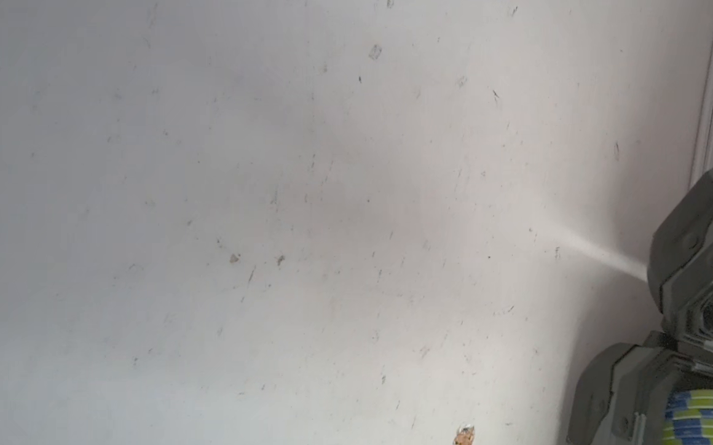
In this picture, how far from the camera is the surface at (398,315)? That's 17.3cm.
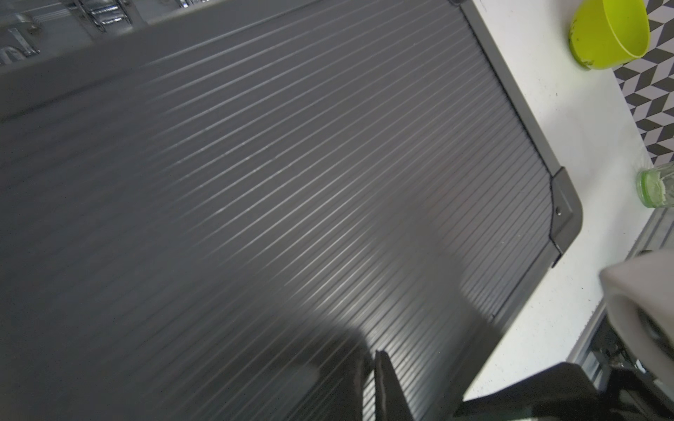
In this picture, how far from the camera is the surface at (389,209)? That's 11.4cm.
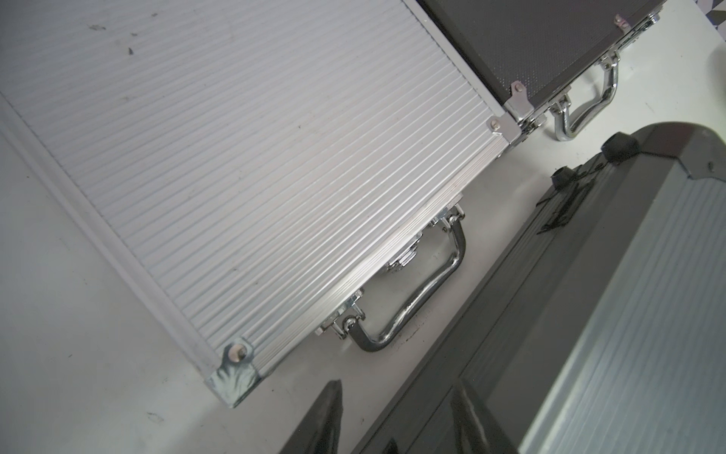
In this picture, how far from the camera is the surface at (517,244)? That's 19.8cm.
